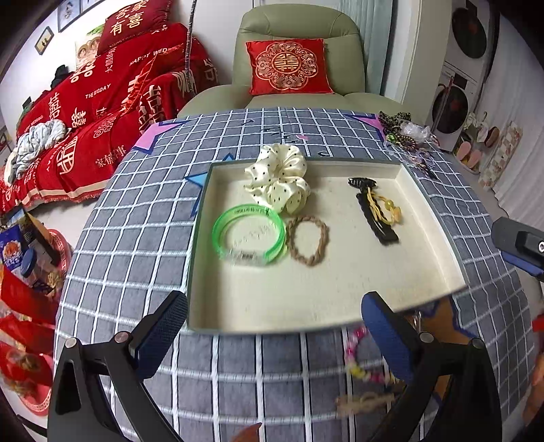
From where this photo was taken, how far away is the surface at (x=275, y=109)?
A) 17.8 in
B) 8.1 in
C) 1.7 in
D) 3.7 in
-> A
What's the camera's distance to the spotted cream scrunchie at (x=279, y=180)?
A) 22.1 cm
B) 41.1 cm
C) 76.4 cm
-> A
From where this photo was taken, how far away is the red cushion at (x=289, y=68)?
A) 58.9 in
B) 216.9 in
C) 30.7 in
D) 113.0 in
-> C
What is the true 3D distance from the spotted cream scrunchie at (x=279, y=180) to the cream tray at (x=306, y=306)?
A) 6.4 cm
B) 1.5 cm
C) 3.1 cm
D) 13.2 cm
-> D
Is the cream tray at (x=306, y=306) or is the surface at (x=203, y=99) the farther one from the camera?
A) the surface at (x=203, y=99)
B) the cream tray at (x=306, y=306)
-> A
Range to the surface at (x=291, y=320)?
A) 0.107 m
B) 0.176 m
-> B
